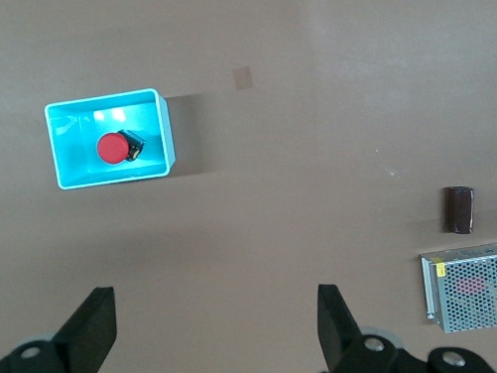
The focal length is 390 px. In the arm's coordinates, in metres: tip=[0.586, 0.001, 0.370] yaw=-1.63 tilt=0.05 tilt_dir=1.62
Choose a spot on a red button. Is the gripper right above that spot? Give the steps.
Red button: at (112, 144)
Going straight down, the gripper lands at: (249, 171)
Offset right in the picture ~ -0.162 m
Offset up in the picture ~ 0.047 m
Picture right, in the arm's axes = (cos(yaw), sin(yaw)) = (cos(-1.63), sin(-1.63)) = (-0.059, -0.998)
Picture up, in the arm's axes = (-sin(yaw), cos(yaw)) = (0.998, -0.059)
Move = offset right * picture right + offset up * picture up = -0.162 * (-0.059, -0.998) + 0.047 * (0.998, -0.059) = (0.056, 0.159) m
New position = tip + move = (0.586, 0.001) + (0.056, 0.159) = (0.642, 0.160) m
Distance to move = sqrt(0.056**2 + 0.159**2) = 0.169 m
Lined up (within 0.02 m)? 0.169 >= 0.02, so no
